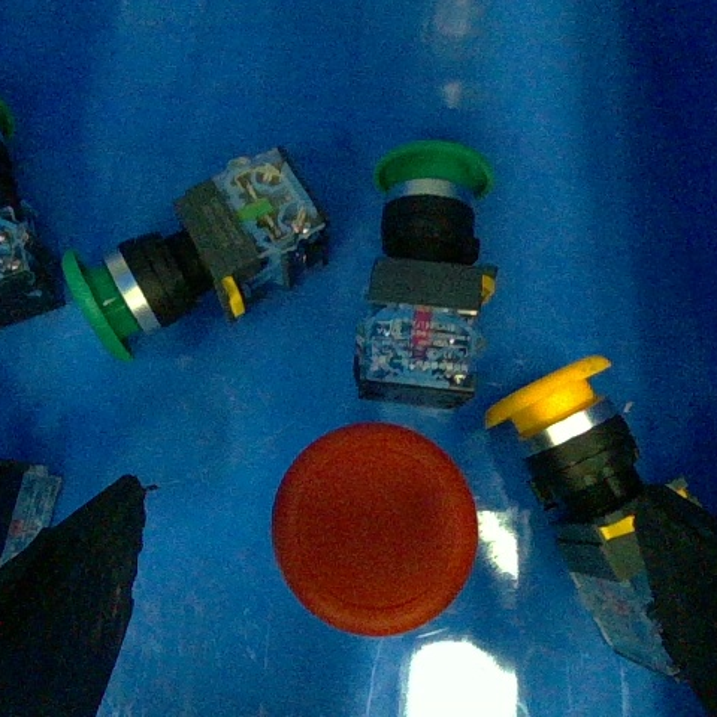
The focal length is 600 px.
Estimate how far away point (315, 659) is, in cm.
17.4
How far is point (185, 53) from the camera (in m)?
0.239
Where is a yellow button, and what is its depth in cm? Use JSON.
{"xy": [551, 402], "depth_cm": 16.1}
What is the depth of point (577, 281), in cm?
20.6
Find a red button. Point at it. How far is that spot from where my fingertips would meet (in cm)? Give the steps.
Where the fingertips would meet: at (379, 489), depth ≈ 10.2 cm
Red button: at (372, 526), depth ≈ 11.0 cm
Forward = object depth − fingertip depth = 11.0 − 10.2 = 0.8 cm
Right of the fingertips ≈ -0.1 cm
Down from the fingertips ≈ 0.9 cm
Straight-line distance = √(forward² + right² + down²) = √(0.8² + (-0.1)² + 0.9²) = 1.2 cm
